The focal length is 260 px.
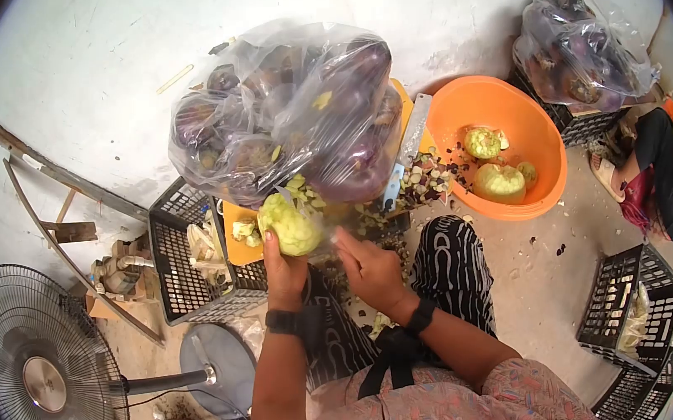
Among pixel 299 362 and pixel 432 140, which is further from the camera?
pixel 432 140

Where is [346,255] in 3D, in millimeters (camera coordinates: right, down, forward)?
(14, 64, 355)

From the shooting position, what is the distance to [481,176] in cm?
69.0

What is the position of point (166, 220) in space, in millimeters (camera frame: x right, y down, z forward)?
(-682, 37, 868)

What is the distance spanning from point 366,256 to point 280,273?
0.443 feet

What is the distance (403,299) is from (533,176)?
69.5 centimetres

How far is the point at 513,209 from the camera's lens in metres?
0.56

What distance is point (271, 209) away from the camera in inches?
14.74

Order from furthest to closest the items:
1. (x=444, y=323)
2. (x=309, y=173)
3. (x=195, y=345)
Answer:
(x=195, y=345) → (x=309, y=173) → (x=444, y=323)

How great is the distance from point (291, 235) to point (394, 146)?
321 mm

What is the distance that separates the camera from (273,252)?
0.37m

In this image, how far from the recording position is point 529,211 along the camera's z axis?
0.55m

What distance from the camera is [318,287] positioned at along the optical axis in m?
0.46

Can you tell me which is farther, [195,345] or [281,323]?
[195,345]

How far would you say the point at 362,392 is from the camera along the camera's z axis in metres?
0.30

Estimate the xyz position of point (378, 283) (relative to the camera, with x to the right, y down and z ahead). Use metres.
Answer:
(0.056, 0.098, 0.331)

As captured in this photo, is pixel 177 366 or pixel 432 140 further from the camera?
pixel 177 366

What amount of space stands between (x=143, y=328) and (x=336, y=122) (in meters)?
1.12

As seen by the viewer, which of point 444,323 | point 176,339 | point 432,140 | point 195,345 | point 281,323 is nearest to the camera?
point 444,323

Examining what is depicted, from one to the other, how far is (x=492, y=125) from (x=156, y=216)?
134.2 centimetres

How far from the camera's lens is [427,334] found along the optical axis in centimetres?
30.8

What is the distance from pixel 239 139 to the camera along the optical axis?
40.7cm

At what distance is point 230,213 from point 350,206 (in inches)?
13.09
